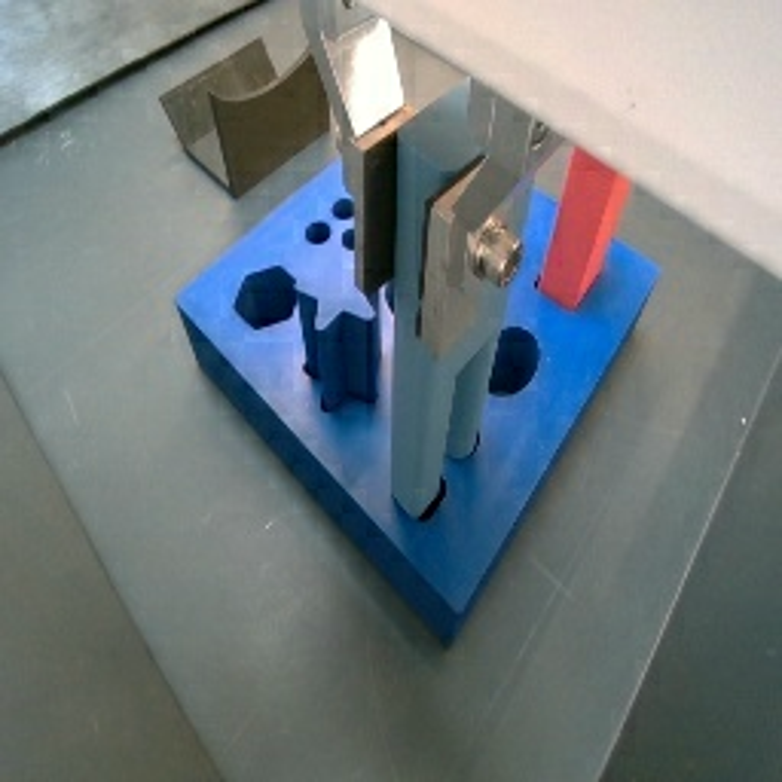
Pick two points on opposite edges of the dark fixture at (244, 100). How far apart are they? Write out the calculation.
Physical span ≈ 11.1 cm
Edge pixels: (221, 63), (283, 161)
Span in pixels = √((283 − 221)² + (161 − 63)²) = 116 px
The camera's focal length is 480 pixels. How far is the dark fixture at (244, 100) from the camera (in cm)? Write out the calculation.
Distance = focal length × physical span ÷ span in pixels = 480 × 11.1 ÷ 116 = 45.9 cm
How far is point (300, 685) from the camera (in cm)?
25.0
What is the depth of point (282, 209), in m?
0.346
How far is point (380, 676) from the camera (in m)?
0.251
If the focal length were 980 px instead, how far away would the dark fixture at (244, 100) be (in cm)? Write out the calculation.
Distance = focal length × physical span ÷ span in pixels = 980 × 11.1 ÷ 116 = 93.8 cm
